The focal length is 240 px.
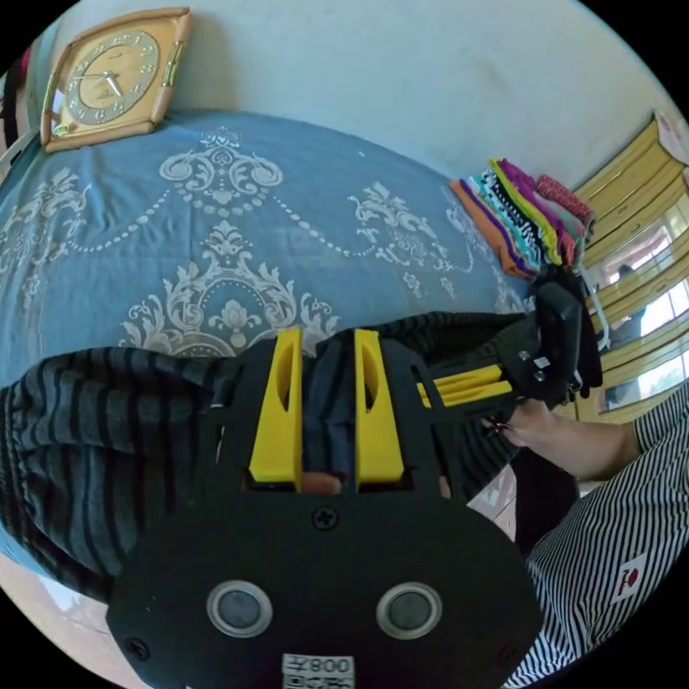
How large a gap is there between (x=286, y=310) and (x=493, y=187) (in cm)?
102.1

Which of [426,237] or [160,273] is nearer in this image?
[160,273]

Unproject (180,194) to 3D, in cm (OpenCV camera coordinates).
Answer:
(-30.2, -28.3, 32.0)

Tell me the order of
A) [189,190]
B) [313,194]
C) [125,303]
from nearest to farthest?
[125,303] → [189,190] → [313,194]

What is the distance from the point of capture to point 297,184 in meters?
0.455

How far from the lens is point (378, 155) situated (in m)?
0.690

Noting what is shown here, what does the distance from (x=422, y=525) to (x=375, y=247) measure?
1.681 feet

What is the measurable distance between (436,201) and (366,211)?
418 millimetres

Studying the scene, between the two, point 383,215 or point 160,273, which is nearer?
point 160,273

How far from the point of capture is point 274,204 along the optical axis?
407 millimetres

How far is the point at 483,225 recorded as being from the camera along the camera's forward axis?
32.47 inches

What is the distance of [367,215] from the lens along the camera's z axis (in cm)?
51.9

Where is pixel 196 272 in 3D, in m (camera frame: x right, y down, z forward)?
(-0.219, -0.107, 0.299)

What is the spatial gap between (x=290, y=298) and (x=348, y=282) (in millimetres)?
118

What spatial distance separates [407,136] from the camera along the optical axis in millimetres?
723

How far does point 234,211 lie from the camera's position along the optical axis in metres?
0.362

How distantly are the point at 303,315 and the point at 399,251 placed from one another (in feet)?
1.008

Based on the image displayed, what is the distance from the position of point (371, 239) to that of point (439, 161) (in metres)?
0.830

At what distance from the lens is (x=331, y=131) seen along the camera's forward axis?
0.627 meters

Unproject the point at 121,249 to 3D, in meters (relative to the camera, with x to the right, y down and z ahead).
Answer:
(-0.349, -0.151, 0.246)

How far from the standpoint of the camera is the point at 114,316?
0.223 meters

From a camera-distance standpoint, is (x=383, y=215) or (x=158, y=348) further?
(x=383, y=215)

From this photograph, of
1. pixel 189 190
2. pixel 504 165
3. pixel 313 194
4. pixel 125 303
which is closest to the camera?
pixel 125 303
